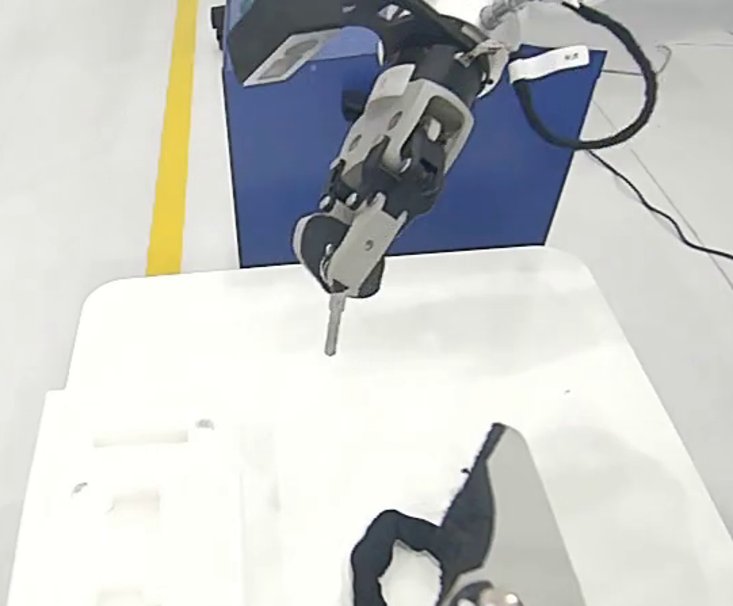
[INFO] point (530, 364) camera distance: 74 cm
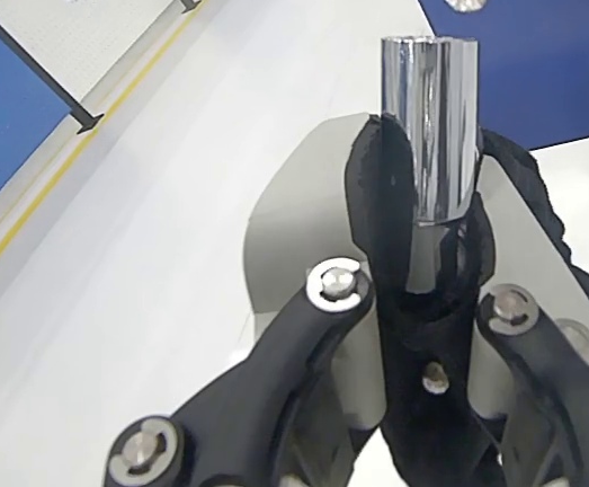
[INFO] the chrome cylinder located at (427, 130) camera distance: 11 cm
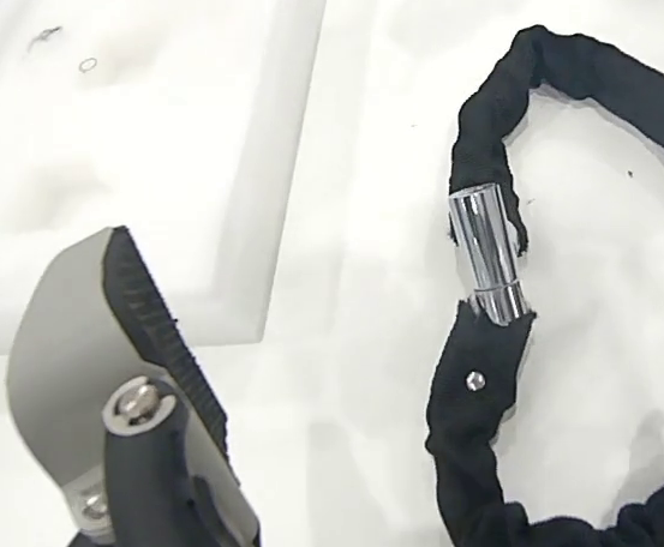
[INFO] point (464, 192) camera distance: 19 cm
